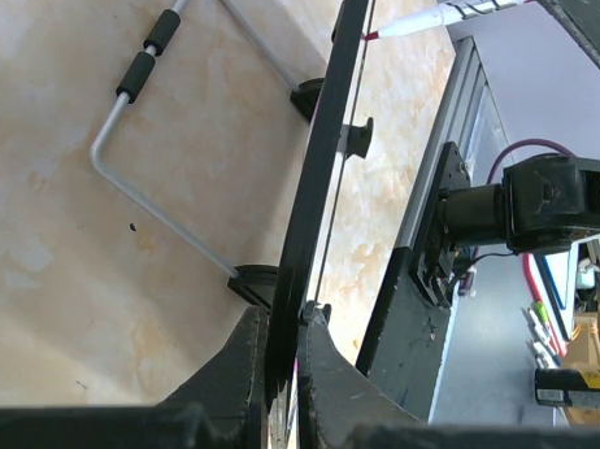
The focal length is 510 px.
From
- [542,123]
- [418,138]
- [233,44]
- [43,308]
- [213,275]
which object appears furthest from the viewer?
[542,123]

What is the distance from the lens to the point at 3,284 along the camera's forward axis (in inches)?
7.55

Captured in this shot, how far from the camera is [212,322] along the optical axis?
0.918 ft

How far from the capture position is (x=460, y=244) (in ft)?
1.783

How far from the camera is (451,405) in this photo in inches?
21.20

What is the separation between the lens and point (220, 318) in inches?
11.22

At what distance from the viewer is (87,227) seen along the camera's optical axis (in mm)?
224

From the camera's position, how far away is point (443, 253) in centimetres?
53.1

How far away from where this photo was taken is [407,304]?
0.474m

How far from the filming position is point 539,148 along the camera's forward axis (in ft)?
2.741

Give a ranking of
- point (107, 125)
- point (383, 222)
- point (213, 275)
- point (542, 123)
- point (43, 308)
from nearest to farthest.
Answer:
point (43, 308) → point (107, 125) → point (213, 275) → point (383, 222) → point (542, 123)

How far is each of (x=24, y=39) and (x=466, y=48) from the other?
634 mm

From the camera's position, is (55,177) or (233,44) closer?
(55,177)

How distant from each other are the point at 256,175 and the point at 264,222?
1.18 inches

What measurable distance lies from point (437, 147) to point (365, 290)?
23.3cm

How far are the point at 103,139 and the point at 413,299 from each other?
0.342m

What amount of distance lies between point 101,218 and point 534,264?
80.0cm

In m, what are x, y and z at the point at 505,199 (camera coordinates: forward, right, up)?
(0.488, 0.194, 0.023)

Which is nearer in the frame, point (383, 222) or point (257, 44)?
point (257, 44)

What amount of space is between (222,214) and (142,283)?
0.229ft

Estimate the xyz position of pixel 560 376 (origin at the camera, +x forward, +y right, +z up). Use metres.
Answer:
(0.768, 0.395, -0.232)

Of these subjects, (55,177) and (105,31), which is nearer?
(55,177)

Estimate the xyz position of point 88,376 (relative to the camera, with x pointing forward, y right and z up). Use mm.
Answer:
(216, -93, -67)
